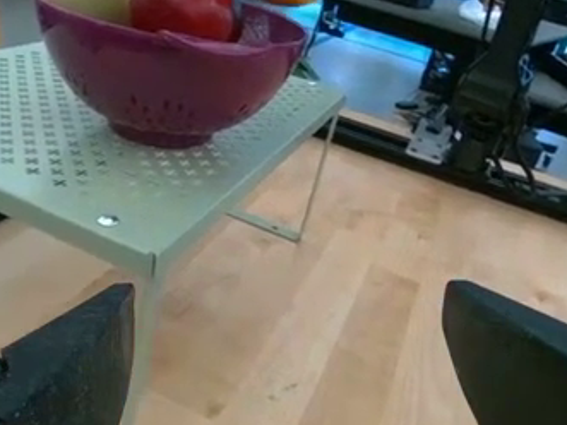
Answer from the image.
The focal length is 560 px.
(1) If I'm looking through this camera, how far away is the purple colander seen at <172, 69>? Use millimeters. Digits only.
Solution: 243
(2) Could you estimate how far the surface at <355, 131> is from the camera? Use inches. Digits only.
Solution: 32.7
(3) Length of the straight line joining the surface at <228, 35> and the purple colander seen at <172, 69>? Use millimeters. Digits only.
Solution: 39
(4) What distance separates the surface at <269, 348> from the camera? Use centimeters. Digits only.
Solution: 40.9
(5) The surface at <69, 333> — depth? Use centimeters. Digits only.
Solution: 7.9
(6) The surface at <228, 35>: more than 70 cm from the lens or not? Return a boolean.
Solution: False
